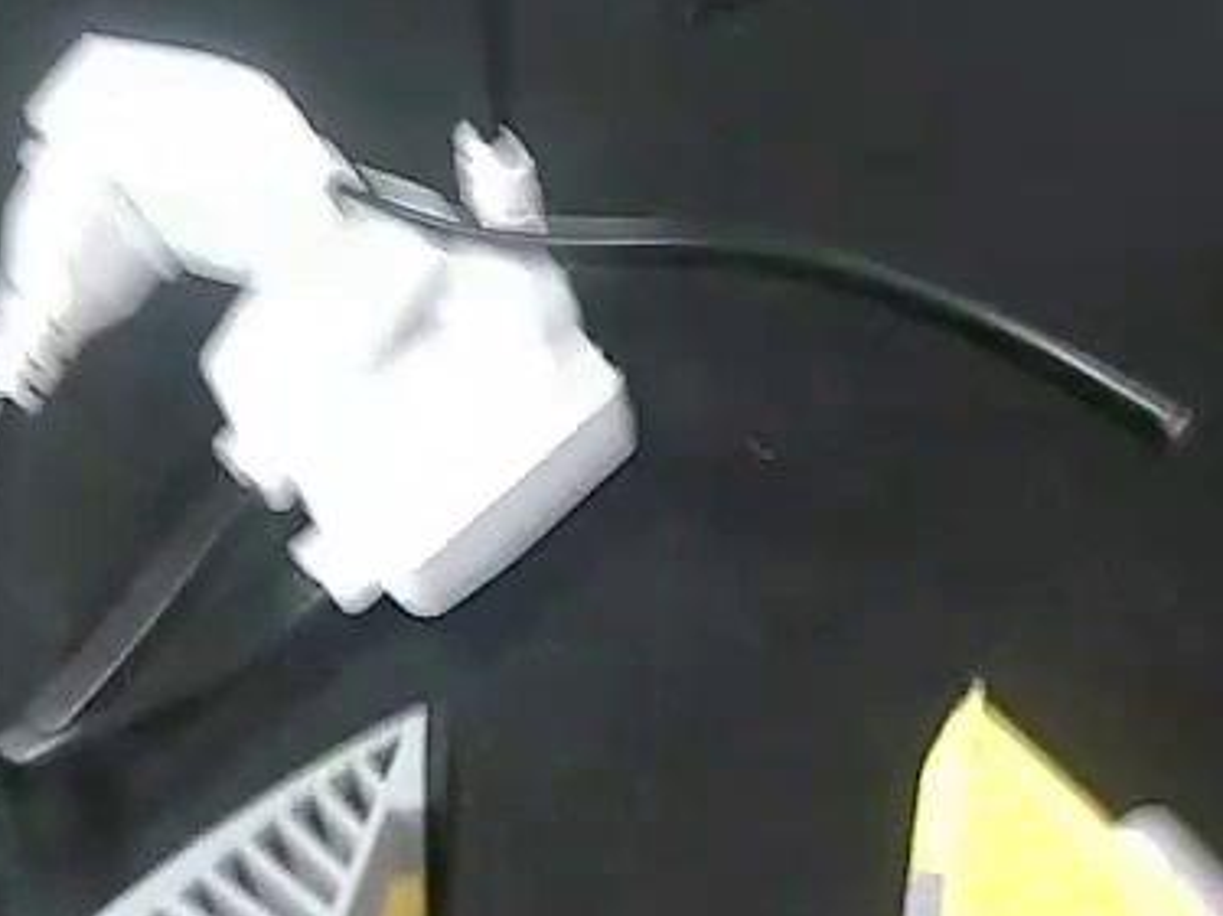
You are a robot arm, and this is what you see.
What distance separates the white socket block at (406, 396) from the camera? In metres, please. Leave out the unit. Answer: 0.237
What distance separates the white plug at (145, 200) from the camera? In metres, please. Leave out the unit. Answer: 0.244
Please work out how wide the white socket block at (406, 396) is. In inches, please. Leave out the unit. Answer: 2.4
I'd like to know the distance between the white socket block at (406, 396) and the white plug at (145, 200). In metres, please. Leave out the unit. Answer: 0.055
